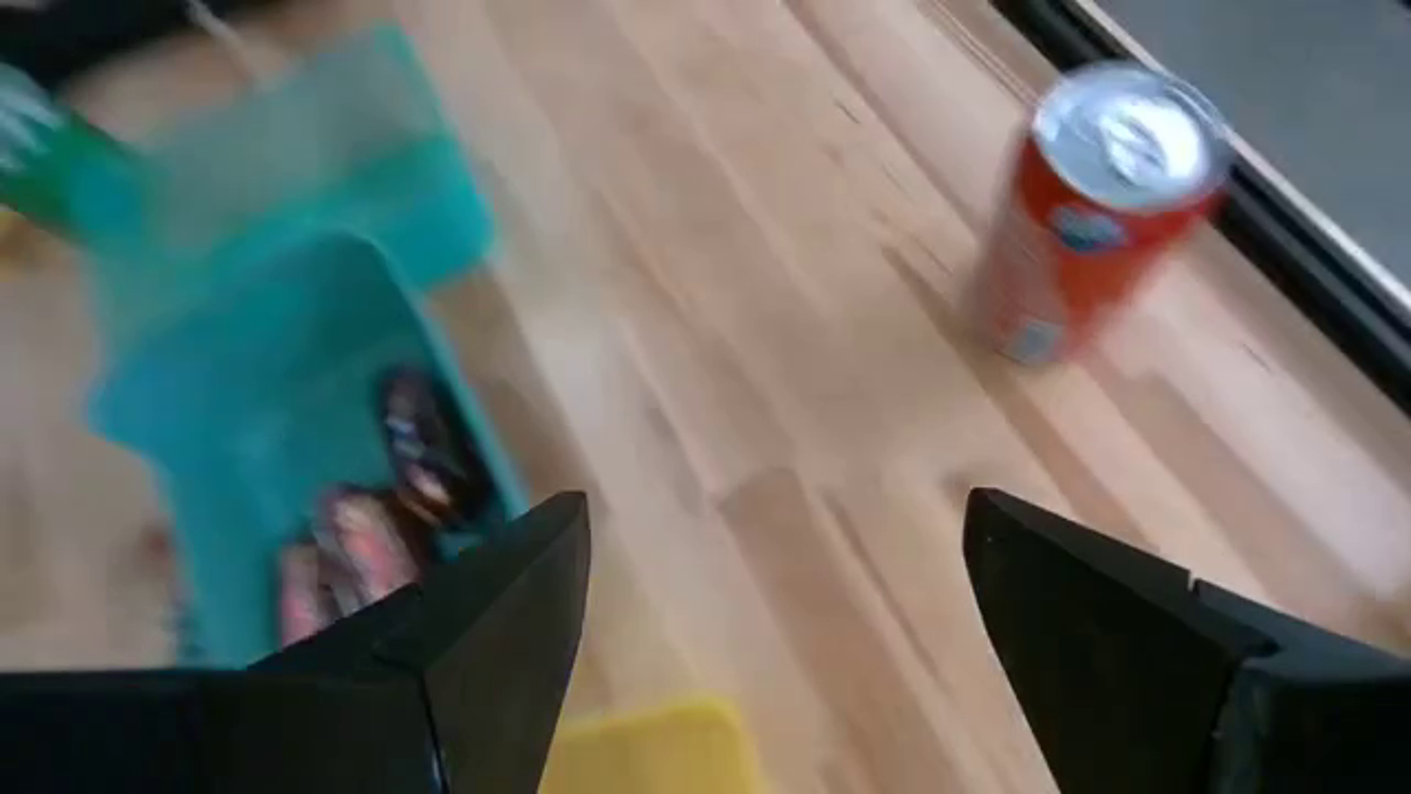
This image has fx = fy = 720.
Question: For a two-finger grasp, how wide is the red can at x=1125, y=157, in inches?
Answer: roughly 2.4 in

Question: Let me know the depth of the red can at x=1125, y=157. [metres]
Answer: About 0.225 m from the camera.

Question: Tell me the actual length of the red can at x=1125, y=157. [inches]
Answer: I'd guess 4.3 in.

